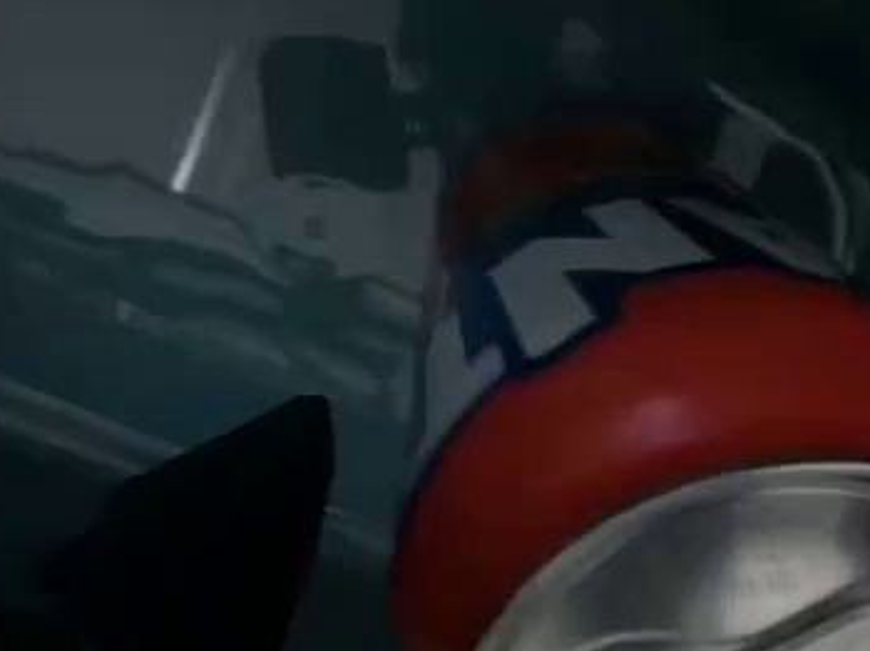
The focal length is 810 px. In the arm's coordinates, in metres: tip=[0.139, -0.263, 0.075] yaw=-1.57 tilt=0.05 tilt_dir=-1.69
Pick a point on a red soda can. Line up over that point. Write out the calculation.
Red soda can: pixel (724, 510)
Where the gripper would land: (609, 426)
Error right in the picture ≈ 0.004 m
Error up in the picture ≈ 0.015 m (measured in the arm's xy plane; from this camera angle, the point appears below the landing spot)
Picture right, in the arm's axes = (cos(yaw), sin(yaw)) = (cos(-1.57), sin(-1.57)) = (0.001, -1.000)
Picture up, in the arm's axes = (-sin(yaw), cos(yaw)) = (1.000, 0.001)
Move = error right × picture right + error up × picture up = 0.004 × (0.001, -1.000) + 0.015 × (1.000, 0.001) = (0.015, -0.004) m
Target = tip + move = (0.139, -0.263) + (0.015, -0.004) = (0.154, -0.267) m
Distance to move = √(0.015² + (-0.004)²) = 0.016 m
Lined up to begin with (within 0.02 m)? 0.016 < 0.02, so yes
